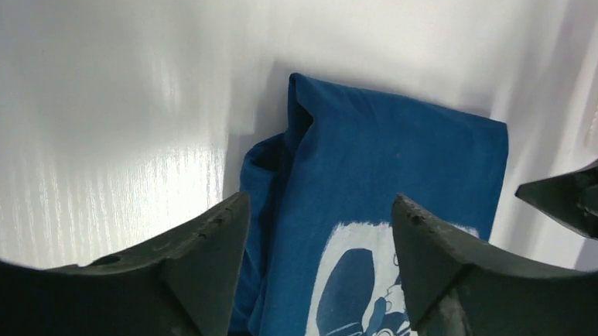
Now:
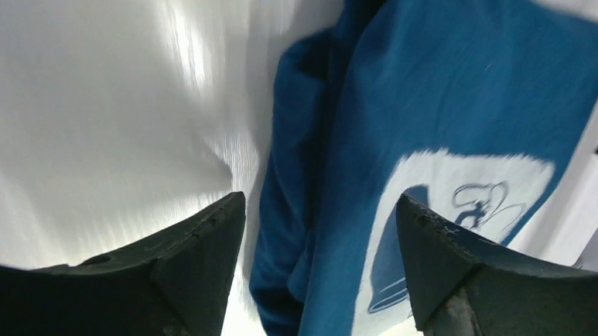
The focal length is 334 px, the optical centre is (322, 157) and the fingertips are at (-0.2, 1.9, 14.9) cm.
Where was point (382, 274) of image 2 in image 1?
[327, 319]
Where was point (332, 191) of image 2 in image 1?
[278, 250]
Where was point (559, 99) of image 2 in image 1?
[468, 178]
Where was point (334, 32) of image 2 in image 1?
[284, 137]
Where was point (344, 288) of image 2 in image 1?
[292, 327]
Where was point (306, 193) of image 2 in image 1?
[261, 252]
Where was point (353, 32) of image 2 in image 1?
[294, 139]
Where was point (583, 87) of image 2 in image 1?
[488, 167]
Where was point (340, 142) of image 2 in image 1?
[288, 213]
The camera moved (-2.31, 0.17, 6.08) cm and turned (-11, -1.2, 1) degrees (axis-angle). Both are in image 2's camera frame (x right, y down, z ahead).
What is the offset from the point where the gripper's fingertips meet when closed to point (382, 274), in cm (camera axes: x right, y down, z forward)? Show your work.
Same point in image 1: (327, 319)
Lens distortion: small
Without the rotation = (327, 319) rotated by (11, 1.2, -1) degrees = (336, 246)
Parallax in x = 336 - 382 = -46 px
Pixels from centre = 336 - 322 = 14 px
Depth = (focal length * move right - pixels from centre * move ahead) / parallax = (334 * (-2.31) - 14 * 6.08) / (-46) = (-771.54 - 85.12) / (-46) = -856.66 / (-46) = 18.6 cm
Right of the camera = (x - centre x) * depth / focal length = (382 - 322) * 18.6 / 334 = 3.3 cm
Down from the camera = (y - centre y) * depth / focal length = (274 - 157) * 18.6 / 334 = 6.5 cm
From the fingertips = (right, down, depth) - fingertips = (3.3, 6.5, 18.6) - (-0.2, 1.9, 14.9) = (3.5, 4.6, 3.7) cm
Would closing now pinch that exact spot? no
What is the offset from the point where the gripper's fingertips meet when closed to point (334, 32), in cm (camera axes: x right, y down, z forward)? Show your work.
Same point in image 1: (284, 137)
Lens distortion: small
Without the rotation = (284, 137) rotated by (11, 1.2, -1) degrees = (289, 72)
Parallax in x = 289 - 334 = -45 px
Pixels from centre = 289 - 322 = -33 px
Depth = (focal length * move right - pixels from centre * move ahead) / parallax = (334 * (-2.31) - (-33) * 6.08) / (-45) = (-771.54 - (-200.64)) / (-45) = -570.9 / (-45) = 12.7 cm
Right of the camera = (x - centre x) * depth / focal length = (334 - 322) * 12.7 / 334 = 0.5 cm
Down from the camera = (y - centre y) * depth / focal length = (32 - 157) * 12.7 / 334 = -4.8 cm
From the fingertips = (right, down, depth) - fingertips = (0.5, -4.8, 12.7) - (-0.2, 1.9, 14.9) = (0.7, -6.7, -2.2) cm
Would closing now pinch that exact spot? no
